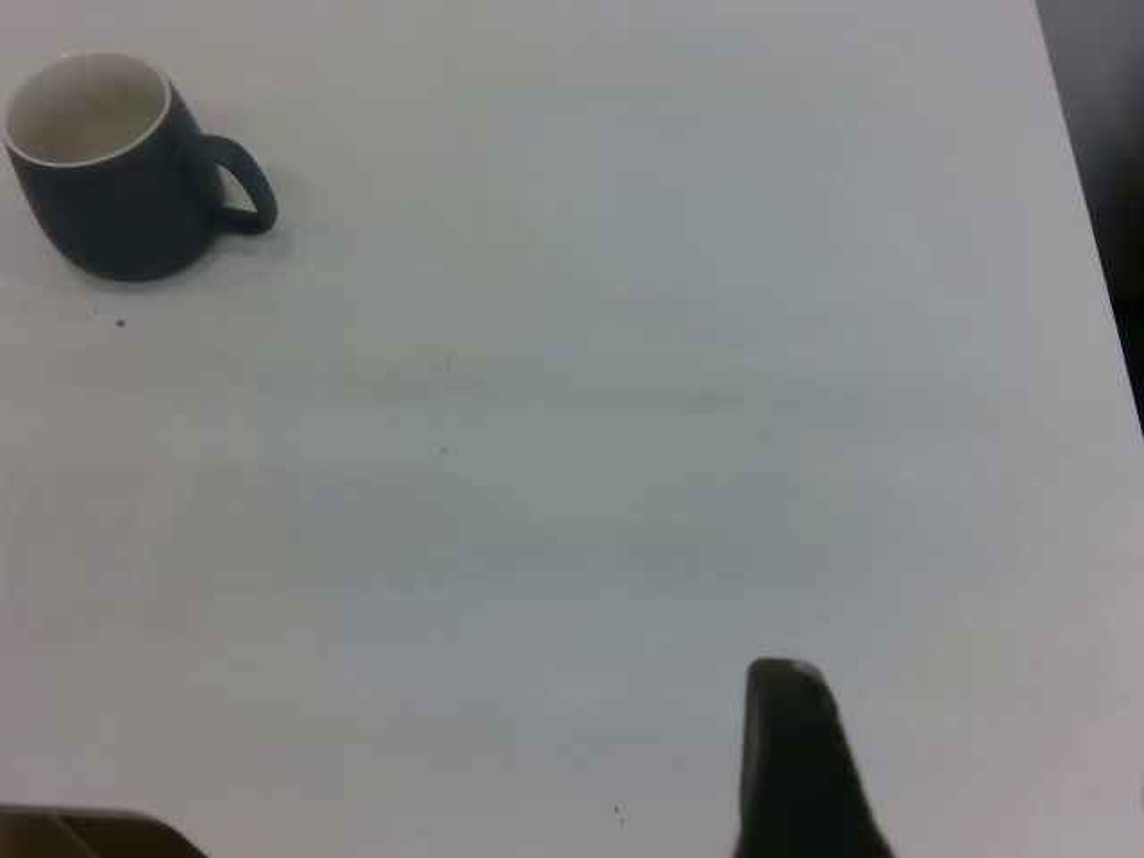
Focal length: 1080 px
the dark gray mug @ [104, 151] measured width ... 93mm
